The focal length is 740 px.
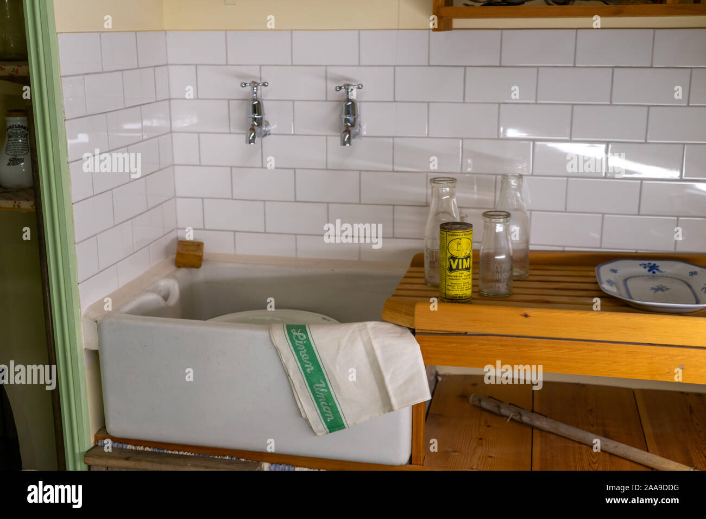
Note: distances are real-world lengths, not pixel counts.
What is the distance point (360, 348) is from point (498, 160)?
29.7 inches

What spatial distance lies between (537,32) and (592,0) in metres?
0.15

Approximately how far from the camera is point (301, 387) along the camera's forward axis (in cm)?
167

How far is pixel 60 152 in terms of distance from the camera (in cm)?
170

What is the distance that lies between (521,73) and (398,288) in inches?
27.2

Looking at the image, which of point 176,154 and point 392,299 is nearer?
point 392,299

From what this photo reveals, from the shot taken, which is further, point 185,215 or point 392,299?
point 185,215

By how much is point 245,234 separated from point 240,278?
5.7 inches

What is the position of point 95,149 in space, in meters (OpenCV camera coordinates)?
(-0.64, -0.27, 1.83)

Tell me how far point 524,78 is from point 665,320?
2.61ft

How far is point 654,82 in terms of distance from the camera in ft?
6.37

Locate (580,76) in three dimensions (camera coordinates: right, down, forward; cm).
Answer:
(61, -49, 197)

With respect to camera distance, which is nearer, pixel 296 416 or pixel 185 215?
pixel 296 416

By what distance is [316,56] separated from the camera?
211 cm

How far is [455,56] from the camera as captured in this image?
203 cm

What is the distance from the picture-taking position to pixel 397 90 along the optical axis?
82.2 inches

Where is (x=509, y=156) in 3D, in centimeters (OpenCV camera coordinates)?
(44, -29, 206)

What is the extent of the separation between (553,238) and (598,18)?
597 millimetres

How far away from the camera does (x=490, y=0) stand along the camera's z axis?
1.83m

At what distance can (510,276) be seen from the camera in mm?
1747

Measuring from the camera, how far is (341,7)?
81.2 inches
